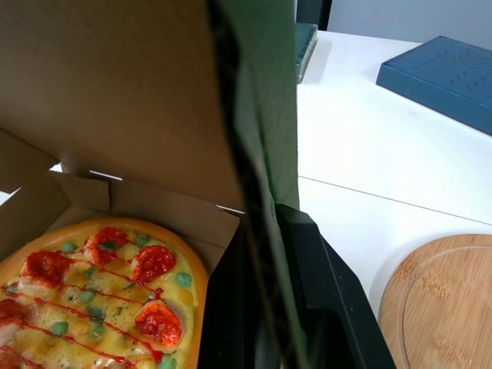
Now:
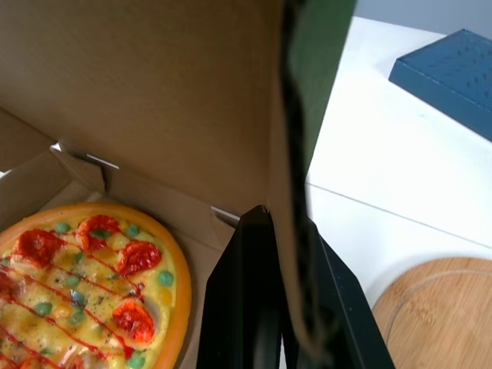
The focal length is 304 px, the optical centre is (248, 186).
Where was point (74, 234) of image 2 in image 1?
[82, 251]
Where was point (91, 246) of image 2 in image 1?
[101, 259]
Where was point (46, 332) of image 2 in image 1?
[66, 351]
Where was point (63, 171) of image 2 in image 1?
[64, 191]
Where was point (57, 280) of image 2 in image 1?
[70, 298]
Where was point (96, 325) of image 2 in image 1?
[119, 336]
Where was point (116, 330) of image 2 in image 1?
[141, 336]
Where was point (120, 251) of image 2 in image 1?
[133, 259]
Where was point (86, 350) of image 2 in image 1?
[112, 361]
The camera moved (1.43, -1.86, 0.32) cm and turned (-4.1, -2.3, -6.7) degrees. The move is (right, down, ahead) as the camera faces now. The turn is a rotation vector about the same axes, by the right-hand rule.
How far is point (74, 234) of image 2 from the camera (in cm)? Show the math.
Match in image 1: (82, 251)
Lens distortion: small
Corrected for the turn = (82, 251) rotated by (4.1, 2.3, 6.7) degrees = (94, 209)
Shift in y = 209 - 234 = -25 px
Pixels from centre = 209 - 186 = 23 px
Depth = (focal length * move down - pixels from centre * move ahead) / shift = (304 * (-1.86) - 23 * 0.32) / (-25) = (-565.44 - 7.36) / (-25) = -572.8 / (-25) = 22.9 cm
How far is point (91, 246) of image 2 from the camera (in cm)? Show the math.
Match in image 1: (101, 259)
Lens distortion: small
Corrected for the turn = (101, 259) rotated by (4.1, 2.3, 6.7) degrees = (111, 219)
Shift in y = 219 - 246 = -27 px
Pixels from centre = 219 - 186 = 33 px
Depth = (focal length * move down - pixels from centre * move ahead) / shift = (304 * (-1.86) - 33 * 0.32) / (-27) = (-565.44 - 10.56) / (-27) = -576 / (-27) = 21.3 cm
